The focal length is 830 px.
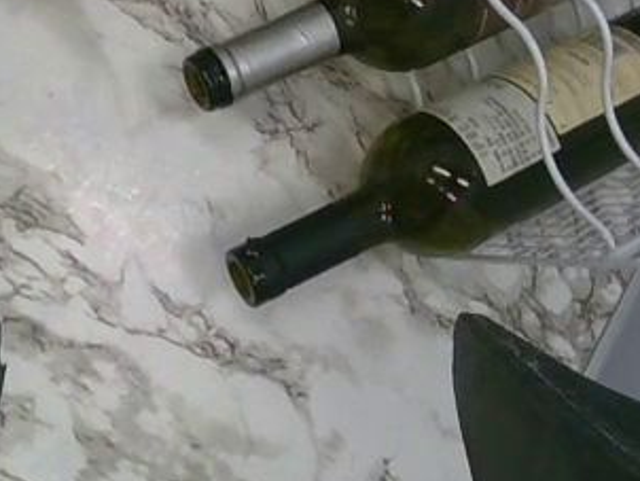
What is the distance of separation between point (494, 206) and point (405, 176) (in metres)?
0.044

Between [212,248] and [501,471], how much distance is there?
309 mm

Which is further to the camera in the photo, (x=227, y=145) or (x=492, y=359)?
(x=227, y=145)

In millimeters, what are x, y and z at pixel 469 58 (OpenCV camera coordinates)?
(82, -101, 466)

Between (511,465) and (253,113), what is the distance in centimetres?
32.9

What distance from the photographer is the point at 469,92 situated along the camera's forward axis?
414 mm

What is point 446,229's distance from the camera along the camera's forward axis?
0.398 m

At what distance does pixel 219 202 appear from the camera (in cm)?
41.8

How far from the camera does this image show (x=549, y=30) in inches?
19.50

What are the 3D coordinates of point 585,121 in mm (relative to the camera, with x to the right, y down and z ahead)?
(128, -58, 411)

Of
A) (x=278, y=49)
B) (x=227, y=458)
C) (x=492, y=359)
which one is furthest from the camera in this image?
(x=227, y=458)

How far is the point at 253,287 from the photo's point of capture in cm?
37.0

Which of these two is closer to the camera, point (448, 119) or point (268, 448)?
point (448, 119)

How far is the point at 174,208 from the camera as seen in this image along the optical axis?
408mm

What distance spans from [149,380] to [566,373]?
31.9 centimetres

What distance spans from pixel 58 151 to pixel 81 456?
5.75 inches

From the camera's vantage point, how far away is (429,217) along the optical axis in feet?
1.297

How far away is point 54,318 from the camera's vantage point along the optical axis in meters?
0.384

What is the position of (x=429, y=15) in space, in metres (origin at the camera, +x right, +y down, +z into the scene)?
(0.050, -0.104, 0.388)

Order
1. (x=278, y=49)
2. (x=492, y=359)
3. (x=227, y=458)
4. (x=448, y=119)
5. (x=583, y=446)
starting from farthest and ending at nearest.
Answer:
(x=227, y=458)
(x=448, y=119)
(x=278, y=49)
(x=492, y=359)
(x=583, y=446)

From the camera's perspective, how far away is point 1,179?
371 mm

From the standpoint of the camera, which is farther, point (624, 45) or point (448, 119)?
point (624, 45)

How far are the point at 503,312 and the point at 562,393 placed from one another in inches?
15.79
